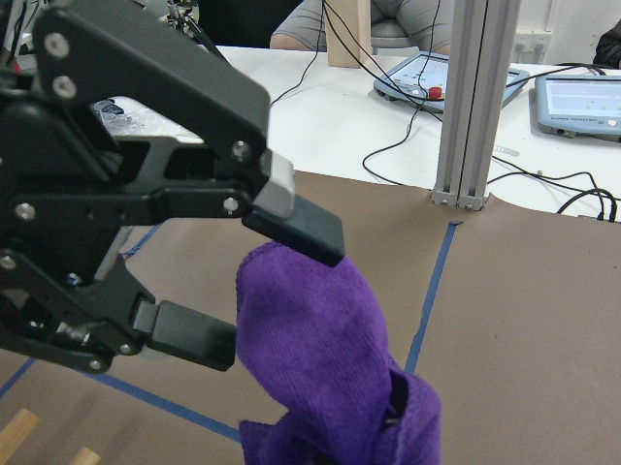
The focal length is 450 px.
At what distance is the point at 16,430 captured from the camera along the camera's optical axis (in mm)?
444

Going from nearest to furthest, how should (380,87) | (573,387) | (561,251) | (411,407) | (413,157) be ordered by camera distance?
(411,407) < (573,387) < (561,251) < (413,157) < (380,87)

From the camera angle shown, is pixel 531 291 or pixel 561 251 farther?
pixel 561 251

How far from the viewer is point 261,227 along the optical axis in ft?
0.520

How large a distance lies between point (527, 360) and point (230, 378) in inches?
11.72

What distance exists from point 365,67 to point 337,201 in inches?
26.46

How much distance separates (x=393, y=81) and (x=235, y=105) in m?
1.008

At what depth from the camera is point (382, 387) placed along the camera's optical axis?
0.184 m

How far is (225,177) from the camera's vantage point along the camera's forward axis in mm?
149

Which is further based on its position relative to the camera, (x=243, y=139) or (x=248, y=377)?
(x=248, y=377)

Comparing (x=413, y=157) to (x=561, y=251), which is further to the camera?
(x=413, y=157)

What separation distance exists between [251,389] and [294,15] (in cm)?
129.2

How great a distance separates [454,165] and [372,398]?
44.0cm

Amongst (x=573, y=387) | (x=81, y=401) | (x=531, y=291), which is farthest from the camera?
(x=531, y=291)

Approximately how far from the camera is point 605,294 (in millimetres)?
487

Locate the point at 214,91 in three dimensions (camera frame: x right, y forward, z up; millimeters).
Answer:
(-29, 134, 42)

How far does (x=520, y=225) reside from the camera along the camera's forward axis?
1.890ft

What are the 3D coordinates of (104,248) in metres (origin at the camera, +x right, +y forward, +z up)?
(-0.078, 0.168, -0.007)

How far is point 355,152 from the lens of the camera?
92.6cm

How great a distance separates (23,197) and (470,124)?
19.04 inches

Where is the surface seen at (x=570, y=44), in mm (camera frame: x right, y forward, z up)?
(1222, 2114, 886)

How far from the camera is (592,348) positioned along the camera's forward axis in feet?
1.453

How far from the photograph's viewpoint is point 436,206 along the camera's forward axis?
617 millimetres
